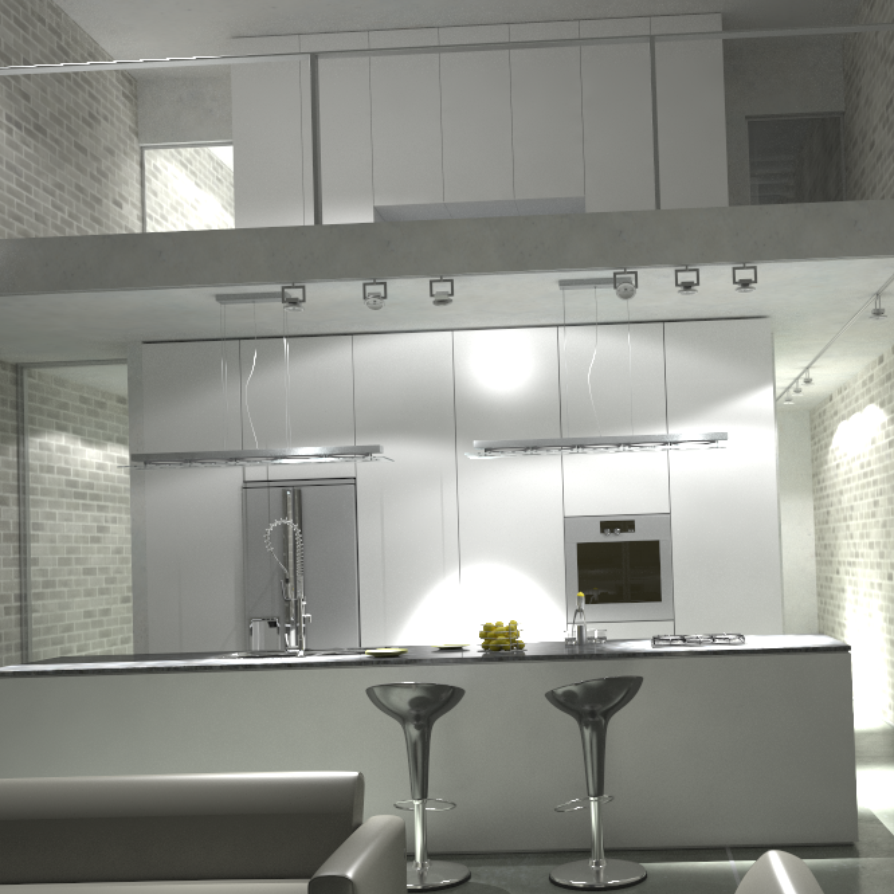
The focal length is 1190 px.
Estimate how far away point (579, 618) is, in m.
6.468
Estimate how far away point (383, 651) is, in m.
6.136
